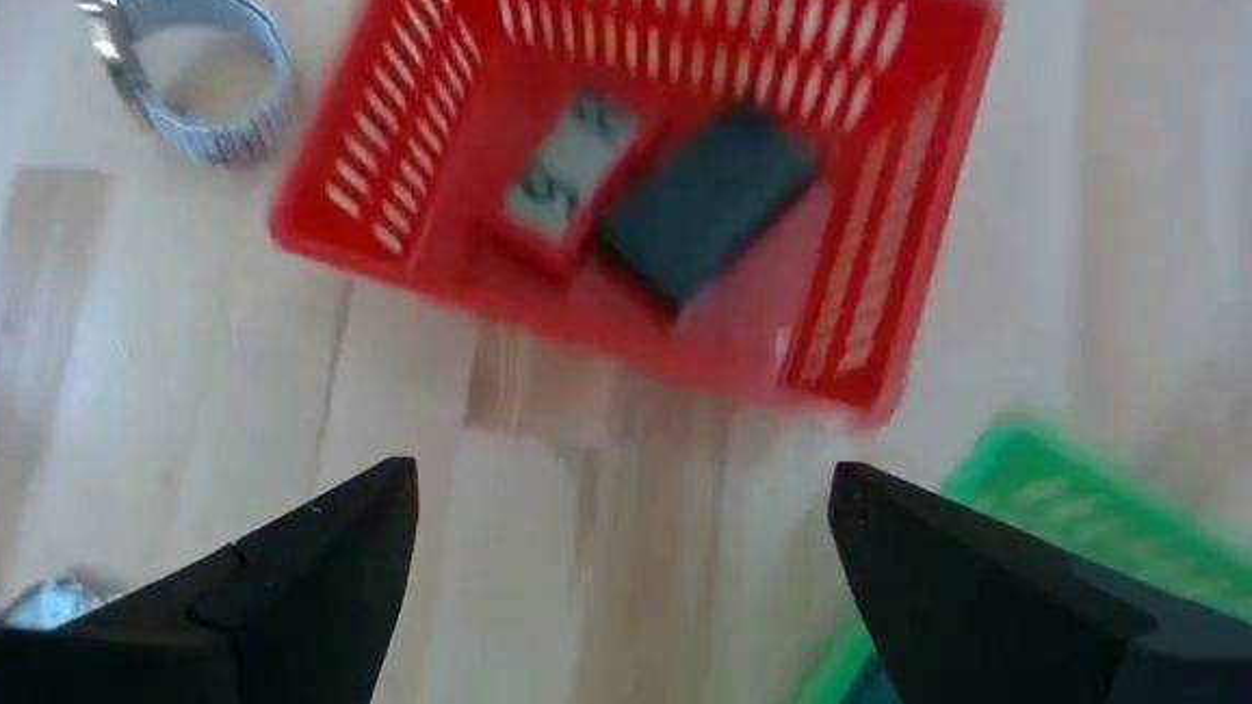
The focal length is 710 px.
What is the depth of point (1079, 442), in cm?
19.7
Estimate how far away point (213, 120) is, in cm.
24.5
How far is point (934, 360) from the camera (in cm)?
20.5
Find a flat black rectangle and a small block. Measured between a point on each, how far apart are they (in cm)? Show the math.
Flat black rectangle: pixel (709, 193), depth ≈ 20.4 cm
Small block: pixel (570, 174), depth ≈ 21.3 cm
Gap in the image plane ≈ 4.1 cm
Depth gap = 21.3 - 20.4 = 0.9 cm
Total distance = √(gap in the image plane² + depth gap²) = √(4.1² + 0.9²) = 4.2 cm
